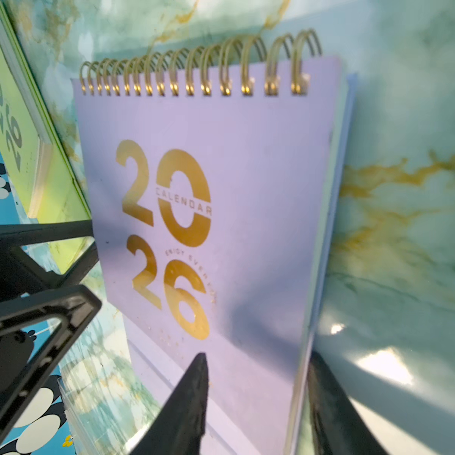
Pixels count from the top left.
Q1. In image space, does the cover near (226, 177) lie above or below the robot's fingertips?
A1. above

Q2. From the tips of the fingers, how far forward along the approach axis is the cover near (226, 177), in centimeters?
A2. 2.0 cm

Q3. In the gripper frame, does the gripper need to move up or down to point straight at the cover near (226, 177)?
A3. up

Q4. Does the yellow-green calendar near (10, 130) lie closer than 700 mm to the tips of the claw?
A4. yes

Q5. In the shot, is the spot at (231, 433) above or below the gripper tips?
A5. below

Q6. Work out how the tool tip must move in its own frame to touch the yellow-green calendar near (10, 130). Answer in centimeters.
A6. 24.3 cm left; 5.2 cm up; 20.1 cm forward

